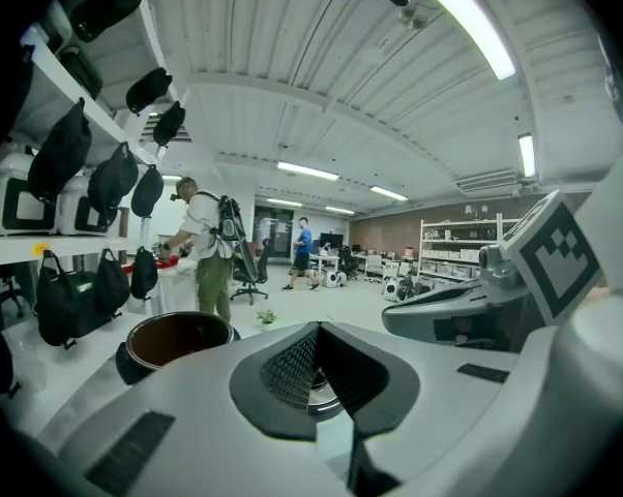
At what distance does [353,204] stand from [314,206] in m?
1.46

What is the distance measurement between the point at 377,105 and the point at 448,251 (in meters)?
3.54

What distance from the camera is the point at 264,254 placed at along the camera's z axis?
2822 millimetres

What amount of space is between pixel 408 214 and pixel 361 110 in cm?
393.5

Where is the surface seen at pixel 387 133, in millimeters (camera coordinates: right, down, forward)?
(1114, -1700, 1855)

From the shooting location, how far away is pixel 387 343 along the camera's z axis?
0.07m

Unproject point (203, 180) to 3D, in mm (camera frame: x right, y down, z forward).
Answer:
(-3012, -1880, 3673)

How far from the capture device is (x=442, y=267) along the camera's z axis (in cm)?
315.3

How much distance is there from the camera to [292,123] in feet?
6.71

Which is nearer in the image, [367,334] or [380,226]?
[367,334]

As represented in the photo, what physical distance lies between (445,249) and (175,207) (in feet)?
22.23

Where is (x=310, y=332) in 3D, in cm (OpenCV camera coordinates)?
(-0.1, 5.3, 9.3)

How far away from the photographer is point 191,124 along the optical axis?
67.19 inches

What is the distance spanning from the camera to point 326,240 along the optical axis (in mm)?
5121

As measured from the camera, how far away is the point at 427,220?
4.03m

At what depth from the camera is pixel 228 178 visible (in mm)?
3993

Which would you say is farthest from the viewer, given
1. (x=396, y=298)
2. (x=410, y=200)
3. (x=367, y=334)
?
(x=410, y=200)

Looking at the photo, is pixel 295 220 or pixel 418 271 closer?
pixel 418 271

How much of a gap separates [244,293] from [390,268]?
4.04 meters

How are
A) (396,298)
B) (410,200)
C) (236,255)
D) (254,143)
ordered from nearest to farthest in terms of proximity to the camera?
(236,255)
(254,143)
(396,298)
(410,200)

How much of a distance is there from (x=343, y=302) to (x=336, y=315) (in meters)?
0.64

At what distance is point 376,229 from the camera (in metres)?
5.48

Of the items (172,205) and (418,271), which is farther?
(418,271)
